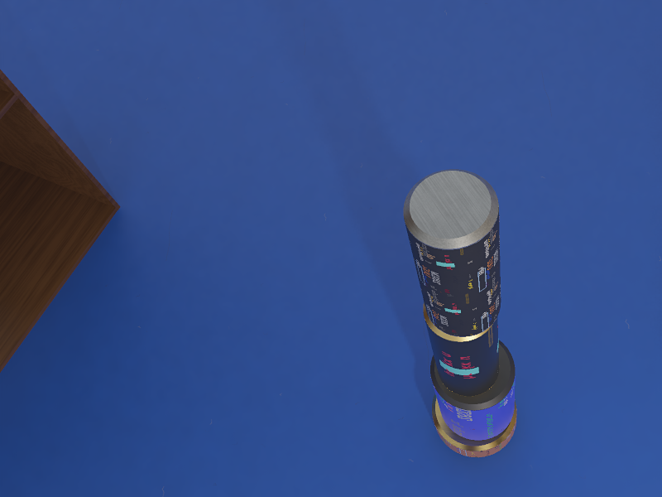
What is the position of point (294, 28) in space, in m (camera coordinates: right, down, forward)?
(-0.058, -0.344, 1.091)

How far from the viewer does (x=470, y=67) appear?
0.975 metres

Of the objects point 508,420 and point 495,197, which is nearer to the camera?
point 495,197

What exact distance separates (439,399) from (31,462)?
504 mm

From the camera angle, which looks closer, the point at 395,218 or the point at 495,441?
the point at 495,441

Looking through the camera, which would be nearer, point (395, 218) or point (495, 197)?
point (495, 197)

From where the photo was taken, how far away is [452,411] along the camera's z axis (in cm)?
62.6

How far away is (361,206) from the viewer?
90.0 cm

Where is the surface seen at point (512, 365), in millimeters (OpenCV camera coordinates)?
(159, 102, 610)

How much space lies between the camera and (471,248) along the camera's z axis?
38.1 centimetres

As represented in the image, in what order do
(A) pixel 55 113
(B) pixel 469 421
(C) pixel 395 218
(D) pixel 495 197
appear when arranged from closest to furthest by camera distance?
(D) pixel 495 197, (B) pixel 469 421, (C) pixel 395 218, (A) pixel 55 113

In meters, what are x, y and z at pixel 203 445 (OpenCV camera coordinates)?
(-0.143, 0.222, 0.787)

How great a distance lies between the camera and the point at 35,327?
918 millimetres

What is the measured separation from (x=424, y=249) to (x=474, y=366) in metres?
0.182

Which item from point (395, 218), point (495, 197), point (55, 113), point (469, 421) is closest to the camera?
point (495, 197)

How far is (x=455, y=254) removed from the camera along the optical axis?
384mm

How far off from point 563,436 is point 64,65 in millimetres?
962

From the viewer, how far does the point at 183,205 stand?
3.164 feet

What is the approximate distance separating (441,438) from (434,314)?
0.300 meters

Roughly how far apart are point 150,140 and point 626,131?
2.165 feet

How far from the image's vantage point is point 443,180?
0.397 metres

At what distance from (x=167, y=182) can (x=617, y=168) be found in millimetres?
598

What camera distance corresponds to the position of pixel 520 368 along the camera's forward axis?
753mm
